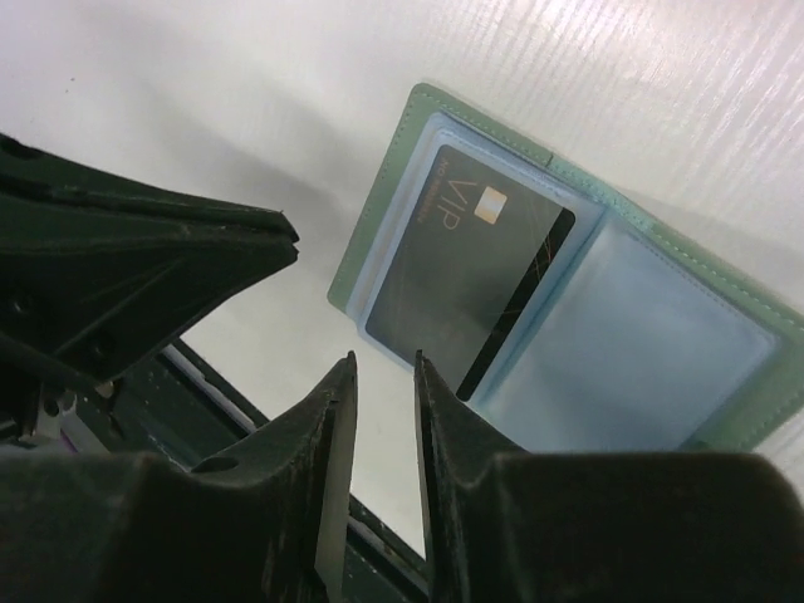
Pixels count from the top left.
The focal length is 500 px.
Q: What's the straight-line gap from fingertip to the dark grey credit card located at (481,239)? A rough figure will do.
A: approximately 6 centimetres
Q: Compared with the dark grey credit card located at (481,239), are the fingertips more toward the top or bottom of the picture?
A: bottom
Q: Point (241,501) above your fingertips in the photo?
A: no
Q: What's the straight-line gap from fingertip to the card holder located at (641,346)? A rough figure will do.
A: approximately 8 centimetres
